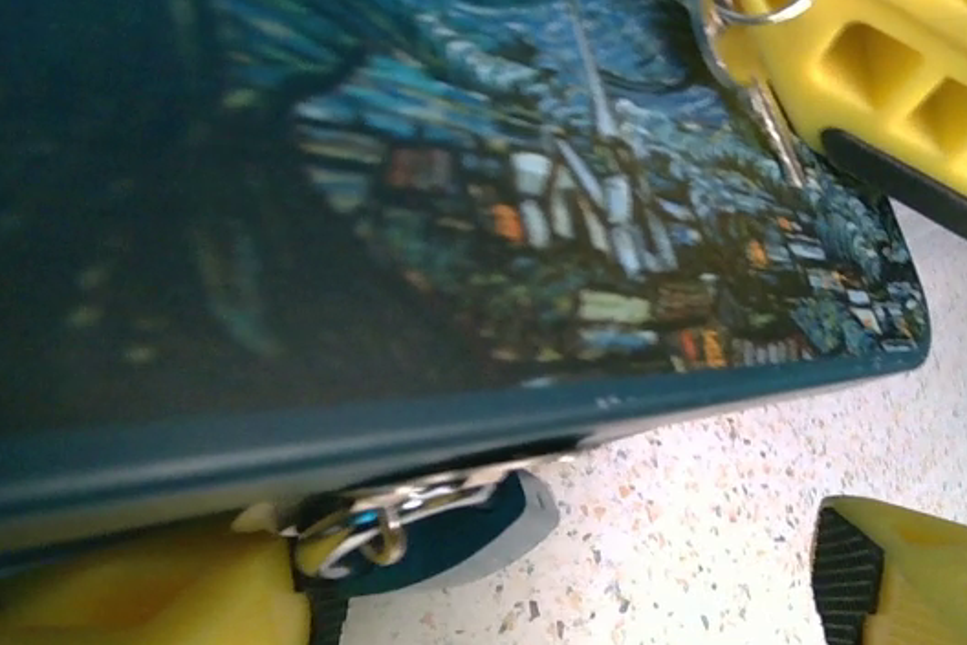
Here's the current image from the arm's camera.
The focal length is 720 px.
I'm trying to aim at the key at (773, 132) — tell me the sideways and up/down shift. Measure in centimeters. Answer in JSON. Count right and up as positive.
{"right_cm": 2.4, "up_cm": 4.8}
Robot, how far up or down in your own frame do you need to shift to line up with the Starry Night box at (440, 162)? Measure in centimeters. Answer in JSON. Use signs: + is up.
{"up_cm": 5.7}
How far in front of the end effector tip, along its axis, is the key at (773, 132)? Measure in centimeters. Answer in JSON.
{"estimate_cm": 1.9}
